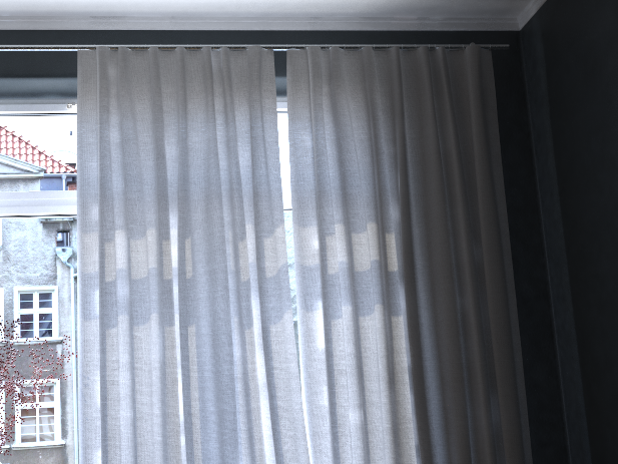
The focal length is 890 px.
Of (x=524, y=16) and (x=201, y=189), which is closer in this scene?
(x=201, y=189)

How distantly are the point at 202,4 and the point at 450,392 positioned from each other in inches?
77.9

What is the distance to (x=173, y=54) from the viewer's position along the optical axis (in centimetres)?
381

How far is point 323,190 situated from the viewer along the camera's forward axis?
12.2 ft

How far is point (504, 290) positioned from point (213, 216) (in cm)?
126

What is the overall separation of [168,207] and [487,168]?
1.38m

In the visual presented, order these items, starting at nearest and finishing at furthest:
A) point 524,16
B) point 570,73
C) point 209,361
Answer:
point 209,361 < point 570,73 < point 524,16

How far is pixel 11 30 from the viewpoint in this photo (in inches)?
154

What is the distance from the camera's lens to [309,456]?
11.5 ft

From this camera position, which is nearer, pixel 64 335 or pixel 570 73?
pixel 64 335

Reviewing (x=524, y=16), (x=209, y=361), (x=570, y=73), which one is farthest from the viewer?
(x=524, y=16)

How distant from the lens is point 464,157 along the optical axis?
3945mm

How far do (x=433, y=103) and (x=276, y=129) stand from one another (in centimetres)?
69

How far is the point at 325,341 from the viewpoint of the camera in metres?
3.60

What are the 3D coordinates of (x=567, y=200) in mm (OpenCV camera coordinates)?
(1103, -131, 3851)

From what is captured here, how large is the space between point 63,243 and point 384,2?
70.7 inches

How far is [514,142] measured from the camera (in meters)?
4.17

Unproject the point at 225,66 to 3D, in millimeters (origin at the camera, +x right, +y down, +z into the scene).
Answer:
(-355, -703, 3790)

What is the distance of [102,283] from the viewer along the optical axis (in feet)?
11.5

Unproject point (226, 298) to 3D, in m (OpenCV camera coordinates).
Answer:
(-0.33, 0.27, 3.55)

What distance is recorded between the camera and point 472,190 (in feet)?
12.8

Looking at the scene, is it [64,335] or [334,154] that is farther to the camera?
[334,154]

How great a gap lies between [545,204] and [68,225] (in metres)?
2.15
